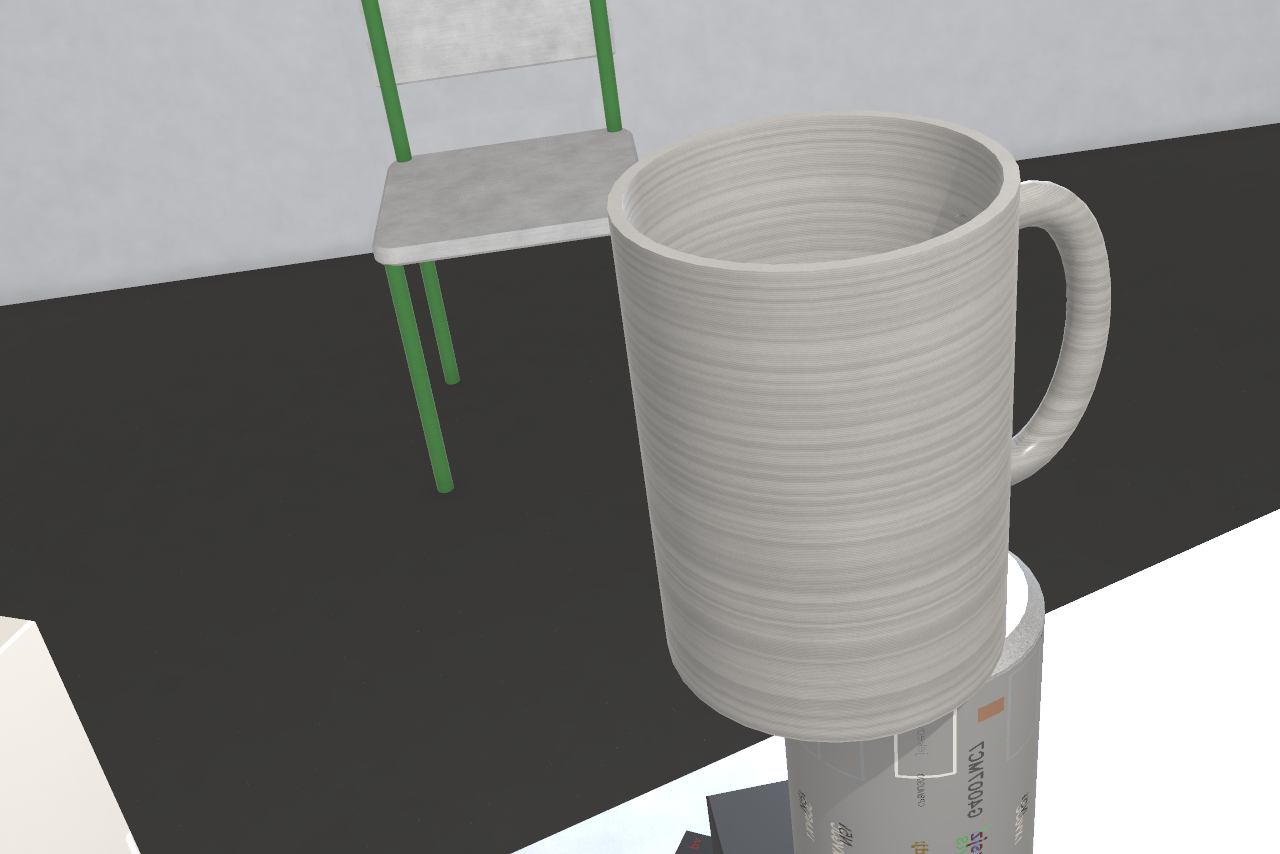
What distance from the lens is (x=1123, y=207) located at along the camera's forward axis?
2989 mm

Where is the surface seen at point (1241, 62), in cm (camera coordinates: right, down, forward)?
(141.5, -85.7, 320.2)

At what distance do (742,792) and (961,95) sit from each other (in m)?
2.930

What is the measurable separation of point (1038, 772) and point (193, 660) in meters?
1.671

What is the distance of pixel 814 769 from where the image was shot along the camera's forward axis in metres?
0.342

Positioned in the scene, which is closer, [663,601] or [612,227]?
[612,227]

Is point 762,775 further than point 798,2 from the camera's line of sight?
No

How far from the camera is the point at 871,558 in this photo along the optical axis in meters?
0.269

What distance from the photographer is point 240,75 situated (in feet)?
9.906

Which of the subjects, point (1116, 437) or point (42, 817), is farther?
point (1116, 437)

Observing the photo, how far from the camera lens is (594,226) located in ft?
6.899

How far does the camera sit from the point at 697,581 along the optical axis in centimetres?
28.9

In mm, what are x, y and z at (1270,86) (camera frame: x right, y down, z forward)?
(1500, -810, 3239)

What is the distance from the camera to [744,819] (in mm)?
482

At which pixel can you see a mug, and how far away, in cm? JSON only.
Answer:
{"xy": [840, 406], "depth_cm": 25.0}

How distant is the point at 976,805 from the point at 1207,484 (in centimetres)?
194.9

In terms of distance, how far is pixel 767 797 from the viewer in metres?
0.490

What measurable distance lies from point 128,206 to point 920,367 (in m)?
3.196
